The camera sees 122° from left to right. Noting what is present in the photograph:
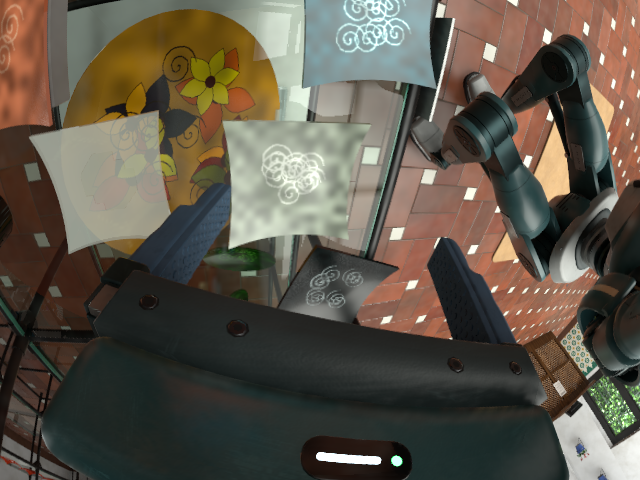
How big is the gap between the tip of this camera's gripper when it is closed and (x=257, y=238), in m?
0.10

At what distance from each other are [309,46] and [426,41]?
3.42 inches

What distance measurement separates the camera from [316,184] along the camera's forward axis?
227mm

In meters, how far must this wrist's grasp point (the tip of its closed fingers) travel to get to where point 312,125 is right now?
0.08

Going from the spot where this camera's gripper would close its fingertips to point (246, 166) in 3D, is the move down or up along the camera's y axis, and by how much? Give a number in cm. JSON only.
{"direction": "up", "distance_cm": 4.5}

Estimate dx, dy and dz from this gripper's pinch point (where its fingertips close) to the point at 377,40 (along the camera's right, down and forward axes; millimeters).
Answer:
(31, -128, 17)

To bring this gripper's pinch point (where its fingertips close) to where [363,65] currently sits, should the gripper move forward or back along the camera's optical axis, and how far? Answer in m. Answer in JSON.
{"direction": "forward", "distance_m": 0.025}

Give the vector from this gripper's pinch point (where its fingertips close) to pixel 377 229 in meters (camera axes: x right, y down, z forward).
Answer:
(0.047, -0.003, 0.129)

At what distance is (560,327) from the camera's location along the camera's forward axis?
11.412 feet

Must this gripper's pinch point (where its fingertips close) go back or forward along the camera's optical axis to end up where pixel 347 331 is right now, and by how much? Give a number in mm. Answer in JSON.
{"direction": "back", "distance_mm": 88}

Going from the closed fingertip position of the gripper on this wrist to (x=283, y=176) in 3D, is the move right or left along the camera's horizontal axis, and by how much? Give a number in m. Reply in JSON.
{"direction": "left", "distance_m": 0.035}

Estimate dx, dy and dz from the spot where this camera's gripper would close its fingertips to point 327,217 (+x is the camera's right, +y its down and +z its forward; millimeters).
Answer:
(-2, -12, 93)

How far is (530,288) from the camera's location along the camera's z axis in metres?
1.98

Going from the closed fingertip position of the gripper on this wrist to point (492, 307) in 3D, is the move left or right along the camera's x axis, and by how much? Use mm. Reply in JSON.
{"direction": "right", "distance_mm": 62}

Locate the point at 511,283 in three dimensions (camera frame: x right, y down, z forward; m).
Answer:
(1.334, 0.303, 1.780)

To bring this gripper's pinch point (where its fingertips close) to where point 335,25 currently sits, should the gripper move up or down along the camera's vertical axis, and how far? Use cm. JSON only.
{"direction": "up", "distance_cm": 13.0}

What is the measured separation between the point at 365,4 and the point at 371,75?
0.05m

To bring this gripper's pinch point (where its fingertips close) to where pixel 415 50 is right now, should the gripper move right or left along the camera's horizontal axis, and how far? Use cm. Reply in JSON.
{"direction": "right", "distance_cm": 6.0}

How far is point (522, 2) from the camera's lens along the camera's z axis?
25.78 inches

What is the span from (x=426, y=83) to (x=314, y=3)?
0.10 meters
